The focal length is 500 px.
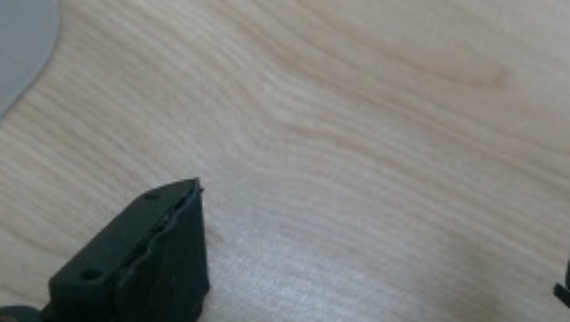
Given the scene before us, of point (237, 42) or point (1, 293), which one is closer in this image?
point (1, 293)

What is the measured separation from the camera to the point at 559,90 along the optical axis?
13.4cm

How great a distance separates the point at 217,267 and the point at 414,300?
0.147 ft

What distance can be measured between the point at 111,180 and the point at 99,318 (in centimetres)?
5.5

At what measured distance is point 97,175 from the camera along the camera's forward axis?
11.6cm

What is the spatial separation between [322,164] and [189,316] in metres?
0.05

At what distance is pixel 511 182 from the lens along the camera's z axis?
123mm

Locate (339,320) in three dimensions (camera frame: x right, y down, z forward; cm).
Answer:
(1.2, 3.5, 10.8)

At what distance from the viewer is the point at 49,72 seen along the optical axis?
0.406 ft

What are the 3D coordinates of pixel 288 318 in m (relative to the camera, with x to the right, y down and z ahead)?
(0.001, 0.034, 0.107)

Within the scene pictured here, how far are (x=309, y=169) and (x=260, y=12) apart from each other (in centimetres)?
4.5

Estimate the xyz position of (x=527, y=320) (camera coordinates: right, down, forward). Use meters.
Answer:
(0.057, 0.038, 0.110)

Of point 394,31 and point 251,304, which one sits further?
point 394,31

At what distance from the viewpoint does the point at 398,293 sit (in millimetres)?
111

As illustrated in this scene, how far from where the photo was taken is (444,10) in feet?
0.46

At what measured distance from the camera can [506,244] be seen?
11.7cm

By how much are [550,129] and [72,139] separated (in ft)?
0.39

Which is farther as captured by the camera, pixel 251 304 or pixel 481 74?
pixel 481 74

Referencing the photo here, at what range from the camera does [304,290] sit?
4.31 inches

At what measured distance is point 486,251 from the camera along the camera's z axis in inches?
4.55

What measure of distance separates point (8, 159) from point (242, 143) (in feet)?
0.16
